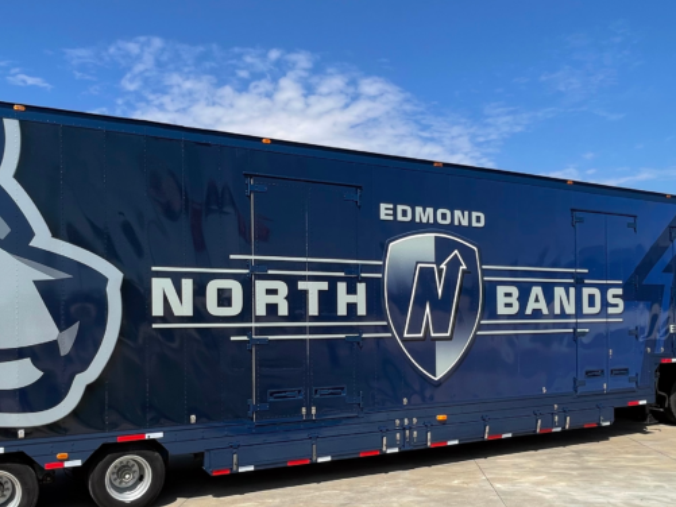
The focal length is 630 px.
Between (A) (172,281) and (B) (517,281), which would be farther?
(B) (517,281)

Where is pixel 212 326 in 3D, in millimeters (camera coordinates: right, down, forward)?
(-1497, 878, 7276)

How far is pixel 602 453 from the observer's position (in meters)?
10.4

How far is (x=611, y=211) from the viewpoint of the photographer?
1125cm

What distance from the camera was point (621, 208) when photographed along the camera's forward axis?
11.4m

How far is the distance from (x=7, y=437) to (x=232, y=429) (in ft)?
8.27

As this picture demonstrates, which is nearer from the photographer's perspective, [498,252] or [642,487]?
[642,487]

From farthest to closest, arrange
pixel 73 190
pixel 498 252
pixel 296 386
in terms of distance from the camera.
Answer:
pixel 498 252, pixel 296 386, pixel 73 190

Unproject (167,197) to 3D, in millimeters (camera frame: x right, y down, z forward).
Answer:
(-1961, -628, 7134)

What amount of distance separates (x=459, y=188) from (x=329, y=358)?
3.22m

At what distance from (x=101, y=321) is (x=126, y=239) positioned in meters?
0.95

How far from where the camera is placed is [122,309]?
6713 mm

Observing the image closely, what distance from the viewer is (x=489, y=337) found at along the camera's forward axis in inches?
374

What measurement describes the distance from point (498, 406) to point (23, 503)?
6.67 metres

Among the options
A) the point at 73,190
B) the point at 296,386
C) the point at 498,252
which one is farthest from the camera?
the point at 498,252

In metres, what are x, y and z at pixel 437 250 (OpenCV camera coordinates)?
(1.38, -0.02, 9.15)

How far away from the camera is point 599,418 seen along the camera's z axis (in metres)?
10.7

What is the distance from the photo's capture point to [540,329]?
1010 cm

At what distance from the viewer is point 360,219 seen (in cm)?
853

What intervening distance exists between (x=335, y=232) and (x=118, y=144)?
2.92 m

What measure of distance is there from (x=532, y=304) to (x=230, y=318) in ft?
16.5

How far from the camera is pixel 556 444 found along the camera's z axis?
36.6 feet
